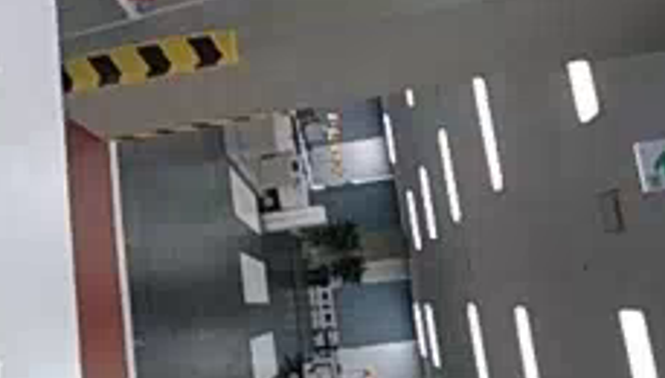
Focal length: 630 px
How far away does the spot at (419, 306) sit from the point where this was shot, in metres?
Around 10.72m.
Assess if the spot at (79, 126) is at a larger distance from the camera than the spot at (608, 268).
No.
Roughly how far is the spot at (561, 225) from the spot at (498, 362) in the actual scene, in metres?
Around 3.13m.
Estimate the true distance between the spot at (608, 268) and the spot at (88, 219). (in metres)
Around 3.23m.
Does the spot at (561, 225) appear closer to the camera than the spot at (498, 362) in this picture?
Yes.
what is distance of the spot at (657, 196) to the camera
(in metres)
Around 3.53m.
